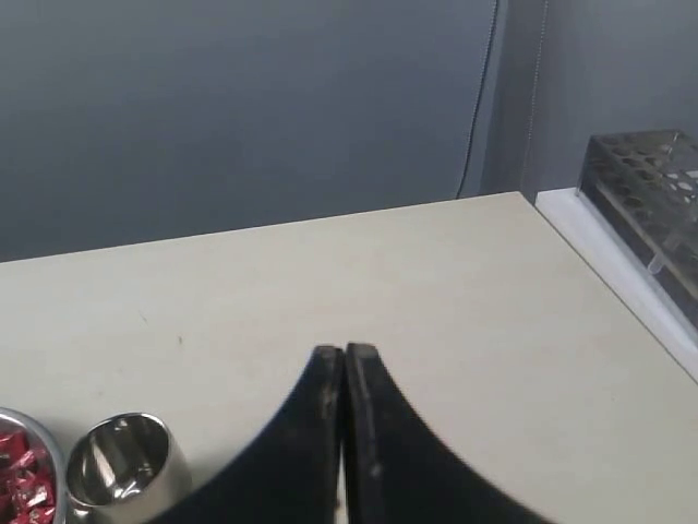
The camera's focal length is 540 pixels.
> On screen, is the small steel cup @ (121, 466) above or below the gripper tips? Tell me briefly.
In the frame, the small steel cup @ (121, 466) is below the gripper tips.
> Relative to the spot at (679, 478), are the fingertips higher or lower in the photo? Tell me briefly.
The fingertips are higher in the photo.
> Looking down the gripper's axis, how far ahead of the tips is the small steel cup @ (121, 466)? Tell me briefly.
Estimated 20 cm.
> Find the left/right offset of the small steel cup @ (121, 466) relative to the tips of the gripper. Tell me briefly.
16 cm to the left or so.
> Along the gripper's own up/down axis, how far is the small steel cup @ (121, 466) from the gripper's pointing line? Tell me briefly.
A correction of 21 cm down.
